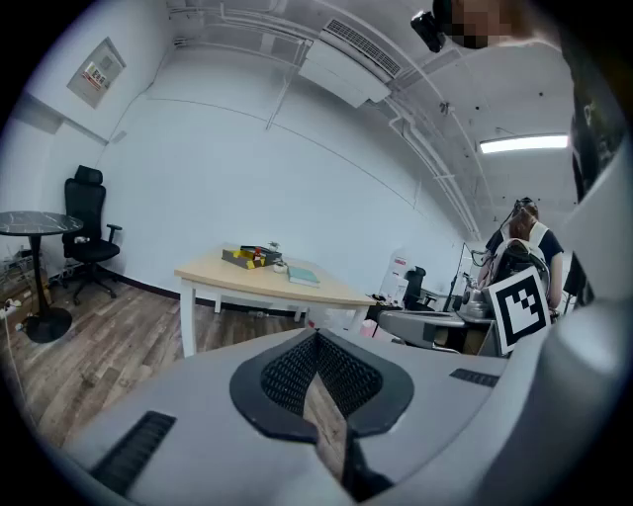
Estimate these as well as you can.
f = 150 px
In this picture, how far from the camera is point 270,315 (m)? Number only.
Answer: 1.73
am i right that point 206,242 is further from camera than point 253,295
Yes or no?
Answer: Yes.
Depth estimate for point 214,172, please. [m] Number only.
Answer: 1.22
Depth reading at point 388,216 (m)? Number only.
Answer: 2.18
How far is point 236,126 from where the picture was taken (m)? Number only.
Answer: 1.19
